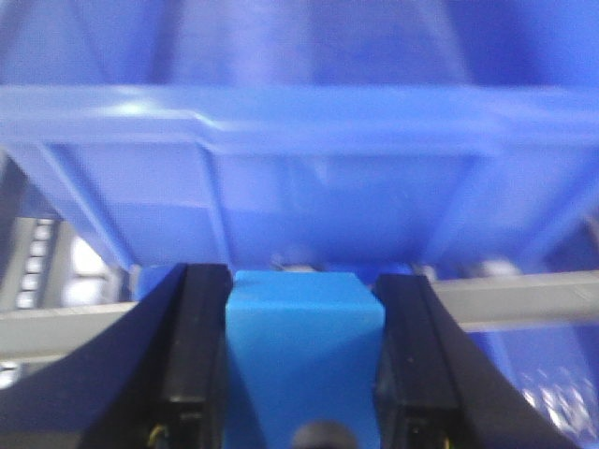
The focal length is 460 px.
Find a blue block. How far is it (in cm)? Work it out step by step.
Position in the image: (304, 331)
Endpoints: (304, 422), (305, 273)
Size in the image = √((305 − 304)² + (422 − 273)²) = 149 px
True size ≈ 3.4 cm
Depth = focal length × true size / size in the image = 460 × 3.4 / 149 = 10.5 cm
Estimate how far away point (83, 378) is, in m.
0.069
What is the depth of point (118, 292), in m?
0.341
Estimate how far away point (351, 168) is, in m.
0.238
